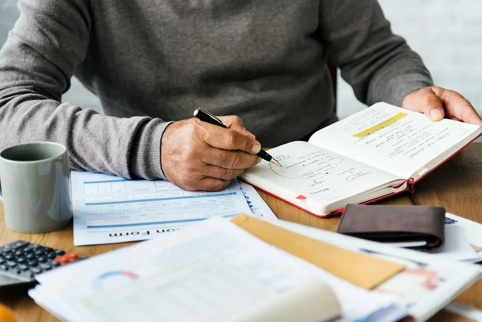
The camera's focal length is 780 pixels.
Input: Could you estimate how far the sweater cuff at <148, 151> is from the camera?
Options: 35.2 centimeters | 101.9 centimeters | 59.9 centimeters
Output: 101.9 centimeters
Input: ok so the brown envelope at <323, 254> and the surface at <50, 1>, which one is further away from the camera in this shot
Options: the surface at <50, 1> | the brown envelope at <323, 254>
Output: the surface at <50, 1>
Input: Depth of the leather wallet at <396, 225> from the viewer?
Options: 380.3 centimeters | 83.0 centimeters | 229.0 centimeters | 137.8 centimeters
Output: 83.0 centimeters
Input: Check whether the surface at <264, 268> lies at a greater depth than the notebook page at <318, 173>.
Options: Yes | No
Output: No
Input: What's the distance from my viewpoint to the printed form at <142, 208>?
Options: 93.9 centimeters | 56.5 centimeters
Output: 93.9 centimeters
